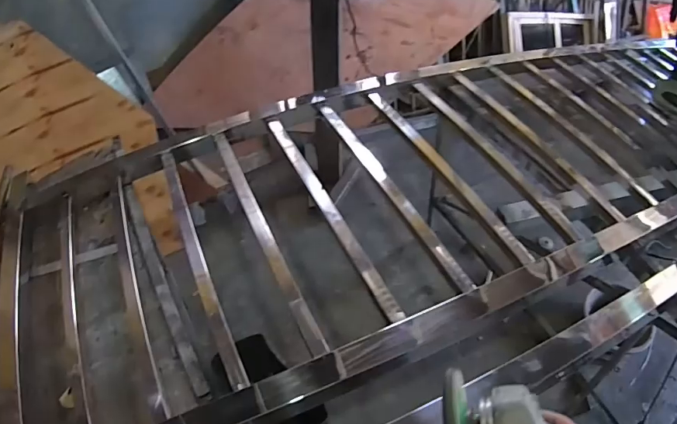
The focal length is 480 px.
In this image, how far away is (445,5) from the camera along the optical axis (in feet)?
6.725

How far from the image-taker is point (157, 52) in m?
1.738

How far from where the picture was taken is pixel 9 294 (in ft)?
2.367

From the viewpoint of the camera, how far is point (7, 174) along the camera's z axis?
0.992 meters

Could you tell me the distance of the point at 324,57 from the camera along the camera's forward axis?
5.038 feet

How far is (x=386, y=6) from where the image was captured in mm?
1999

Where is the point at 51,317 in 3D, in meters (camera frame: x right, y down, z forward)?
(-0.557, 0.179, 0.785)

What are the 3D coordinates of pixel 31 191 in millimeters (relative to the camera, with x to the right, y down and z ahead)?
(-759, -81, 1008)

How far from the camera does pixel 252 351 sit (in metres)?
1.227

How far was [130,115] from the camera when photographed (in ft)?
5.528

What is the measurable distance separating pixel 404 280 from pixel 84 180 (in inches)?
42.43

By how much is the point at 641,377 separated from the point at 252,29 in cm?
191.6

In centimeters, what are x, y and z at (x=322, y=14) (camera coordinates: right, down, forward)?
(-5.7, -63.4, 143.8)

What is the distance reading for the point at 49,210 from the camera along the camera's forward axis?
977mm
